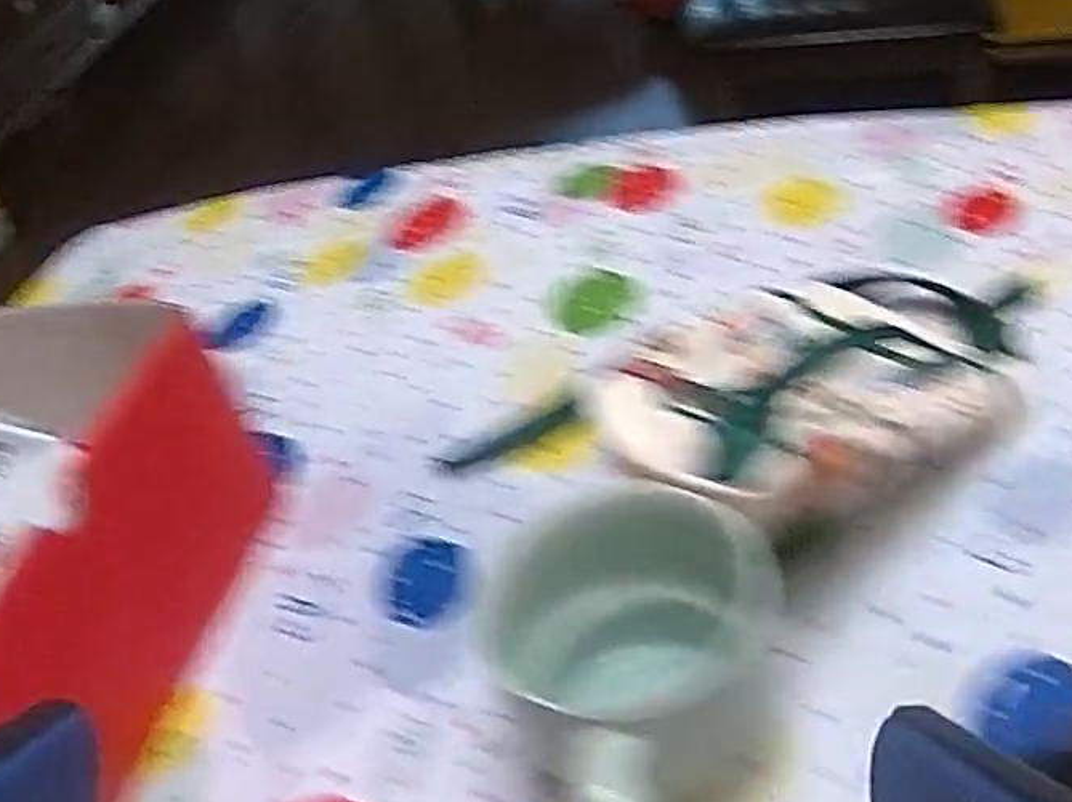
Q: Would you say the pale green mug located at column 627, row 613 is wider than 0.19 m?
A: No.
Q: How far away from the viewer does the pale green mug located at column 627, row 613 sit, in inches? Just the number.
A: 15.1
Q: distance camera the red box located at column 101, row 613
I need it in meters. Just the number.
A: 0.407
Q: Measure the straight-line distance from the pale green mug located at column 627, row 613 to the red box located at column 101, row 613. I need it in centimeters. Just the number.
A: 18.4
